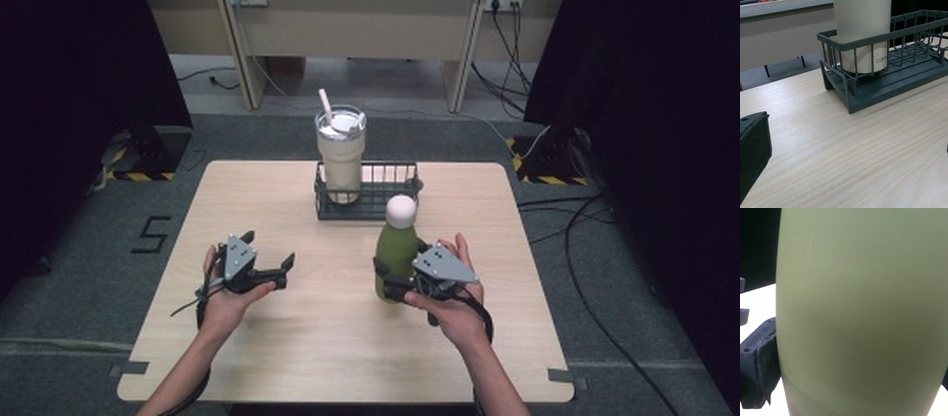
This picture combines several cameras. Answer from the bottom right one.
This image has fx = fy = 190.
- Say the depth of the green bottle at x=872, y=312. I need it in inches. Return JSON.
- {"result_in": 2.1}
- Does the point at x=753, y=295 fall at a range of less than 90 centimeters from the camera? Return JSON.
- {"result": true}
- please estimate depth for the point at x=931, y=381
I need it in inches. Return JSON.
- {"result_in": 2.7}
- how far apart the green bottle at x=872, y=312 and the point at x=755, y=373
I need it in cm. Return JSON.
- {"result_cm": 4.8}
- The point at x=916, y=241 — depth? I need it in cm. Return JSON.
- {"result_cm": 4.9}
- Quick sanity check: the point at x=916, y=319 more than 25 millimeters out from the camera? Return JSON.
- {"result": true}
